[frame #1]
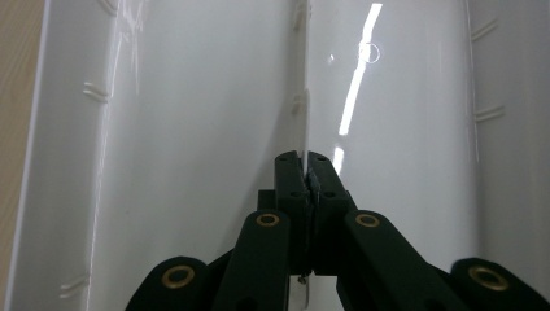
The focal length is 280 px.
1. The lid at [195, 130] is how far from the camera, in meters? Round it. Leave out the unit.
0.18
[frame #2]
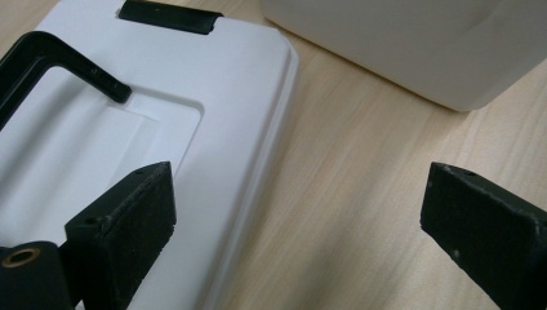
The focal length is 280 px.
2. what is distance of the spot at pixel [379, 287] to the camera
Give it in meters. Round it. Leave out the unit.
0.14
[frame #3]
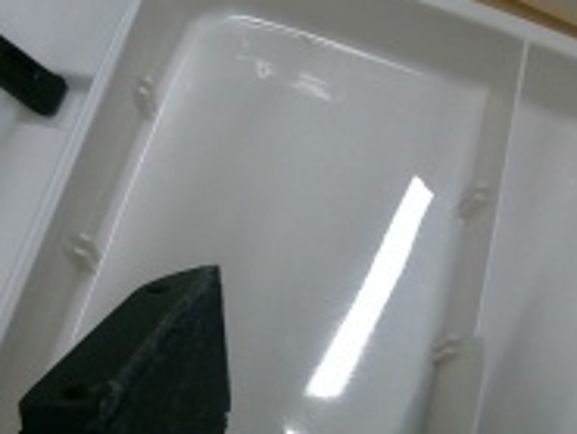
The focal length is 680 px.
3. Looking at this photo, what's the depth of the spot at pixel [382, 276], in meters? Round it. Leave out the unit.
0.17
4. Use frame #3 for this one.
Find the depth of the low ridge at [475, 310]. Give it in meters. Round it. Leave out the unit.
0.15
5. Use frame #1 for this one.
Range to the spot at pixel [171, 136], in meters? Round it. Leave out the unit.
0.18
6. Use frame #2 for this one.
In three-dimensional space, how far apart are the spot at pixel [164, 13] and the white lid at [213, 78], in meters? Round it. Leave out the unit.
0.06
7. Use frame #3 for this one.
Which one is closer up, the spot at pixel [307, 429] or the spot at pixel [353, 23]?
spot at pixel [307, 429]
